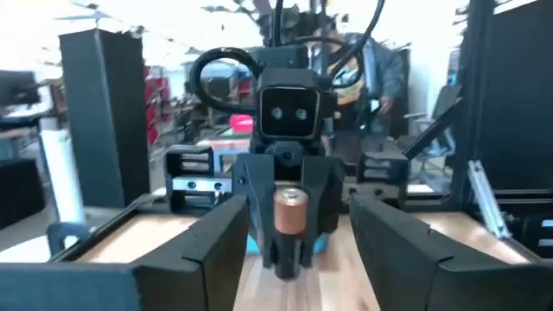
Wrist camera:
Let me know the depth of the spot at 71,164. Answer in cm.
208.4 cm
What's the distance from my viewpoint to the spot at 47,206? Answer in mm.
3101 mm
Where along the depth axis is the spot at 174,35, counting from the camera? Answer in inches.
187.0 in
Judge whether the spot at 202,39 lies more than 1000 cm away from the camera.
No
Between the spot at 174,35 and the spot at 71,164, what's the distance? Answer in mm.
3421 mm
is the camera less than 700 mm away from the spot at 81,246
Yes
